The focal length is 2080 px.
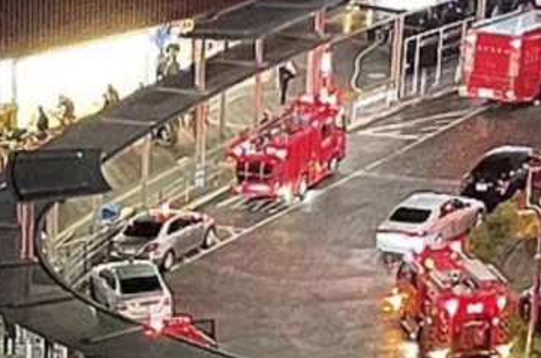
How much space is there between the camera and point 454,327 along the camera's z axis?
46.3m

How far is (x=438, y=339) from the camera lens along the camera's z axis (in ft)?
152

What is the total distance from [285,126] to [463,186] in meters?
5.13

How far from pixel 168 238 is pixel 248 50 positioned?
36.2 feet

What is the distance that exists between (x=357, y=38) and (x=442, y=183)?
1510 centimetres

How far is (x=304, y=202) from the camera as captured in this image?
5697 centimetres

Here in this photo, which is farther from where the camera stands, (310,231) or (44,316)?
(310,231)

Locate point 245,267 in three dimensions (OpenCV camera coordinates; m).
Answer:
(-0.64, 2.23, 52.39)

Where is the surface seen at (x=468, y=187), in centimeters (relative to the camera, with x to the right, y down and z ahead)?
(534, 24, 5613)

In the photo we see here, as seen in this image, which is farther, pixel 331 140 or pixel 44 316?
pixel 331 140

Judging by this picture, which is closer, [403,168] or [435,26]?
[403,168]

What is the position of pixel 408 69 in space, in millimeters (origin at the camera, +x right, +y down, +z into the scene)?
(4542, -3604, 68560)

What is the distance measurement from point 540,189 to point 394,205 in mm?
4050

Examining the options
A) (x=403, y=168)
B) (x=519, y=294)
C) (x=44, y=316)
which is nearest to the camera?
(x=44, y=316)

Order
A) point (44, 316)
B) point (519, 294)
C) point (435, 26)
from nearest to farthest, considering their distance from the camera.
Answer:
point (44, 316) < point (519, 294) < point (435, 26)

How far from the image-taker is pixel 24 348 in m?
46.4

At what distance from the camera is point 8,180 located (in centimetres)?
4677

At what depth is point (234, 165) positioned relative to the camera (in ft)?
189

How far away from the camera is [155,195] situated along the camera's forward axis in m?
57.0

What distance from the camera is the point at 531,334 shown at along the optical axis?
47.3m

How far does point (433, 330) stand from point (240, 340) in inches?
181

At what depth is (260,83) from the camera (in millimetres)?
62272

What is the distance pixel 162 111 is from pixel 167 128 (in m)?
5.35
